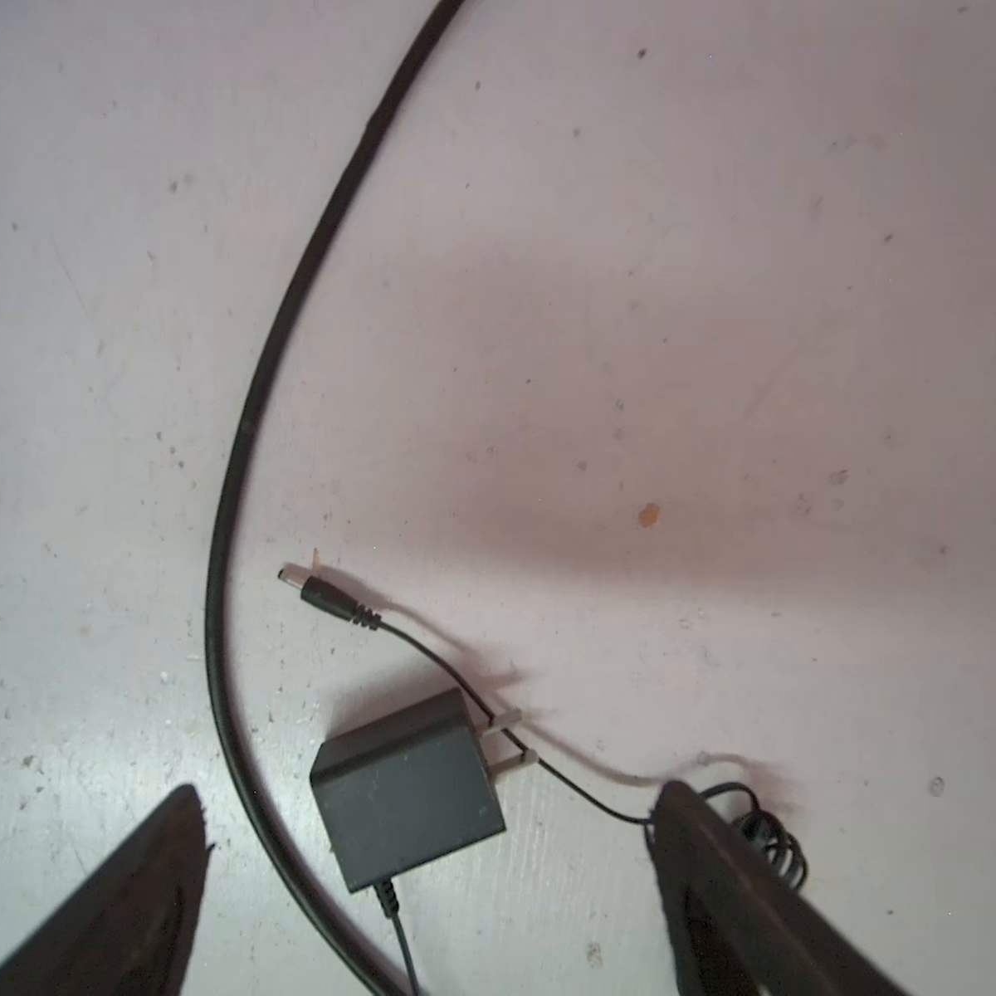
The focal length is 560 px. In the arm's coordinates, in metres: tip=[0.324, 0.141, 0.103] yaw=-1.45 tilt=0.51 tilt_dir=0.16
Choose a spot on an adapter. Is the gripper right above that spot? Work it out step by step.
Adapter: pixel (404, 794)
Spot straight below the gripper: (420, 670)
Gap right in the image ≈ -0.004 m
Gap up in the image ≈ -0.027 m
Image right, in the arm's axes = (cos(yaw), sin(yaw)) = (cos(-1.45), sin(-1.45)) = (0.121, -0.993)
Image up, in the arm's axes = (-sin(yaw), cos(yaw)) = (0.993, 0.121)
Move = gap right × image right + gap up × image up = -0.004 × (0.121, -0.993) + (-0.027) × (0.993, 0.121) = (-0.027, 0.001) m
New position = tip + move = (0.324, 0.141) + (-0.027, 0.001) = (0.297, 0.142) m
Length of the move = √((-0.027)² + 0.001²) = 0.027 m
Lined up (within 0.02 m)? 0.027 ≥ 0.02, so no
